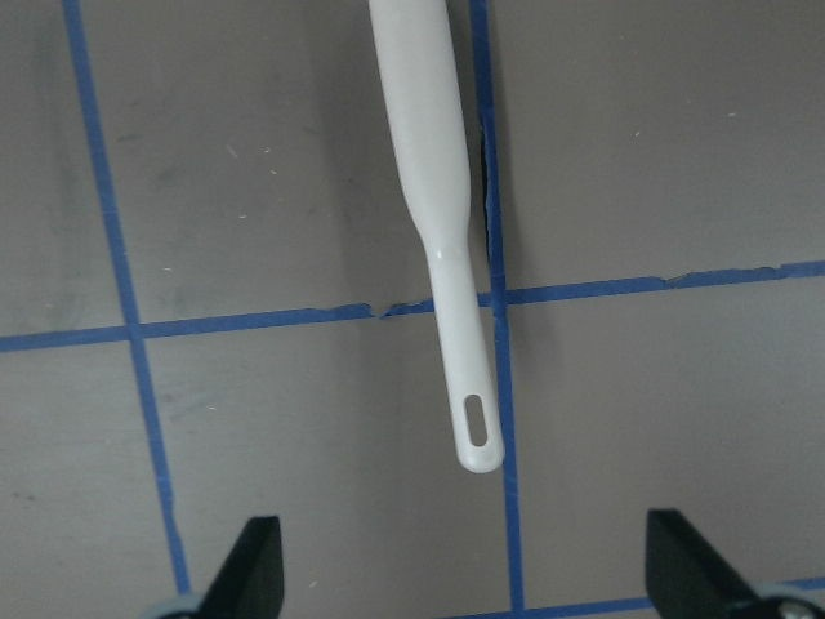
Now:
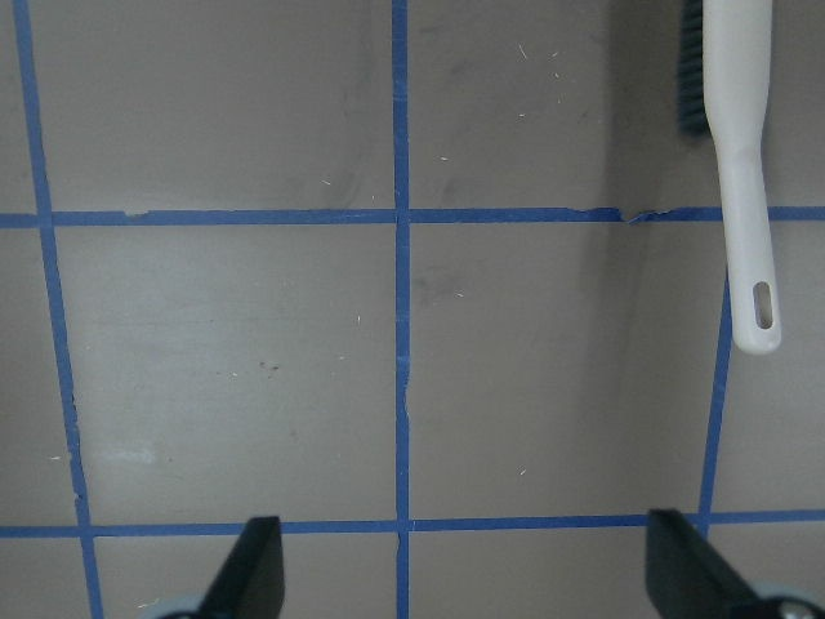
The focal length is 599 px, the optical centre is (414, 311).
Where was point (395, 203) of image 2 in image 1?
[124, 319]
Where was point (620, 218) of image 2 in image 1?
[370, 314]
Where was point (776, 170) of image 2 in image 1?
[532, 249]
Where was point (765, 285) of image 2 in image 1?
[476, 398]
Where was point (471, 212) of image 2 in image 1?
[206, 321]
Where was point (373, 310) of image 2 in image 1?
[121, 430]
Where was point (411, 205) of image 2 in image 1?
[142, 320]
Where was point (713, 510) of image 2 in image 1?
[528, 606]
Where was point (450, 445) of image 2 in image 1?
hidden
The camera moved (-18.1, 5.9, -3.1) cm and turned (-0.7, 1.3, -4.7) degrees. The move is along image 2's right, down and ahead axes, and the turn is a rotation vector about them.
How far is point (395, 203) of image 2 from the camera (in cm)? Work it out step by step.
Same point in image 1: (124, 319)
Lens distortion: small
Corrected for the turn = (124, 319) rotated by (0.7, -1.3, 4.7) degrees = (108, 287)
Disparity in x = 108 - 395 = -287 px
Pixels from centre = 108 - 414 = -306 px
Depth = (focal length · move right - pixels from centre · move ahead) / disparity = (599 · (-18.1) - (-306) · (-3.1)) / (-287) = (-10841.9 - 948.6) / (-287) = -11790.5 / (-287) = 41.1 cm
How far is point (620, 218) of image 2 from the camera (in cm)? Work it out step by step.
Same point in image 1: (370, 314)
Lens distortion: small
Corrected for the turn = (370, 314) rotated by (0.7, -1.3, 4.7) degrees = (357, 303)
Disparity in x = 357 - 620 = -263 px
Pixels from centre = 357 - 414 = -57 px
Depth = (focal length · move right - pixels from centre · move ahead) / disparity = (599 · (-18.1) - (-57) · (-3.1)) / (-263) = (-10841.9 - 176.7) / (-263) = -11018.6 / (-263) = 41.9 cm
